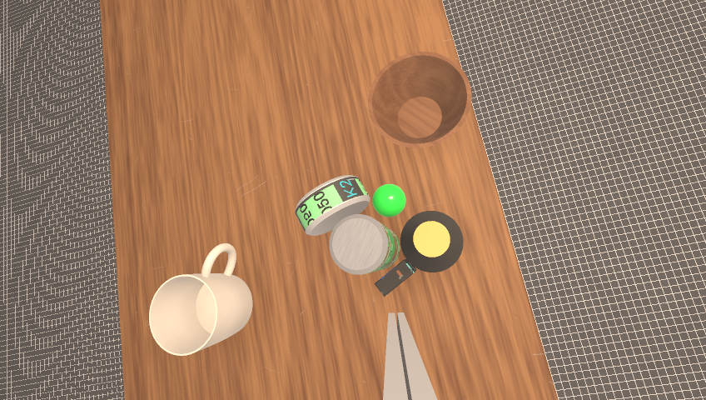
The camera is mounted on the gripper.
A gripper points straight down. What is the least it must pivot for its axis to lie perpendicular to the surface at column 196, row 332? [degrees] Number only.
86
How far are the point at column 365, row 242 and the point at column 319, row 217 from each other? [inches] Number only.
3
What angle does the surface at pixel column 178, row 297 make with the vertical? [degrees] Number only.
2
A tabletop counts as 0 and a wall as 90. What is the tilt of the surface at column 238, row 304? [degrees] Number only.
88
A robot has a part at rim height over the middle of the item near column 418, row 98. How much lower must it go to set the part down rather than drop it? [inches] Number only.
2
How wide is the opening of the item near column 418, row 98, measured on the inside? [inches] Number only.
4
